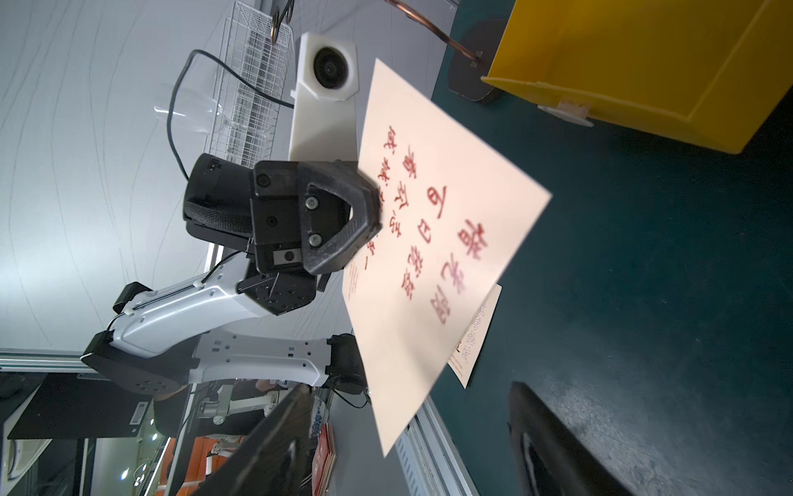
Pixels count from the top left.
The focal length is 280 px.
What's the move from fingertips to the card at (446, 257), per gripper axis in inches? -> 0.5in to the right, 1.8in up, 0.6in forward.
